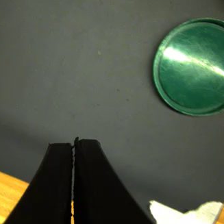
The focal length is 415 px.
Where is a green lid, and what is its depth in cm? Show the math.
Position in the image: (203, 65)
Endpoints: (202, 18), (202, 115)
Size in pixels = 115 − 18 = 97 px
Real size ≈ 8.1 cm
Distance = focal length × real size / size in pixels = 415 × 8.1 / 97 = 34.7 cm
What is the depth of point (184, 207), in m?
0.368
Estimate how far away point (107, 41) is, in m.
0.361
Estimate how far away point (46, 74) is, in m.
0.366
